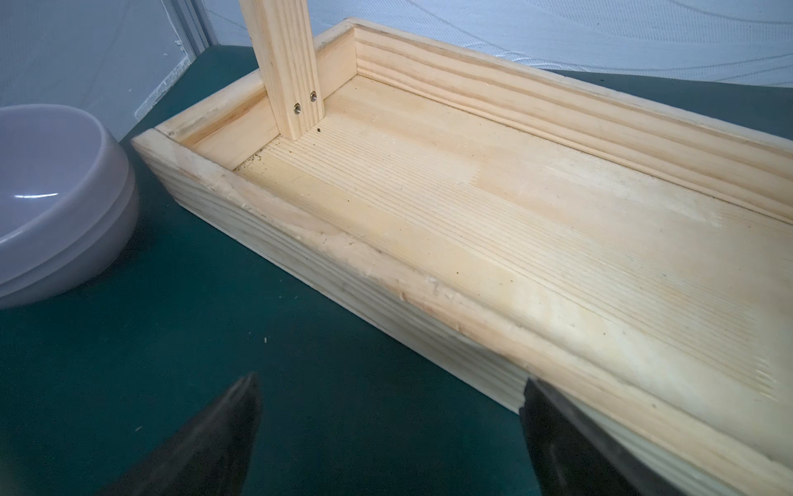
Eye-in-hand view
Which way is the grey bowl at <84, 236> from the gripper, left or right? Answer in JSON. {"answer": "left"}
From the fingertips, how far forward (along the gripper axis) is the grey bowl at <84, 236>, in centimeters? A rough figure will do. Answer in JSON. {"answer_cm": 6}
